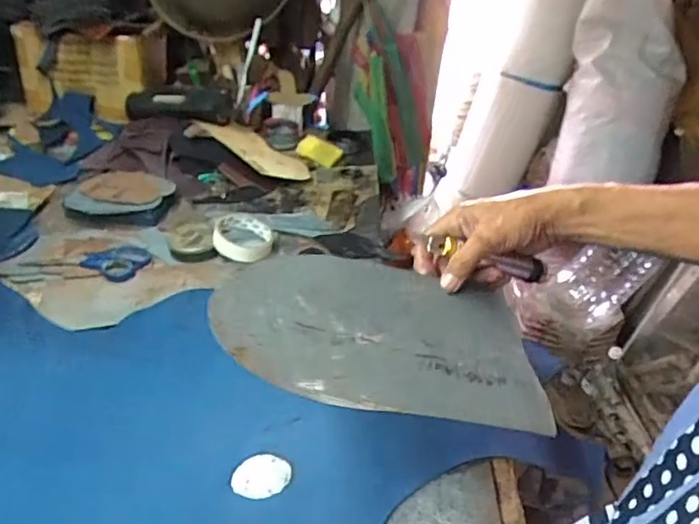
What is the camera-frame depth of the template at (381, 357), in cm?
45.4
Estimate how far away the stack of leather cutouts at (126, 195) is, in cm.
94.4
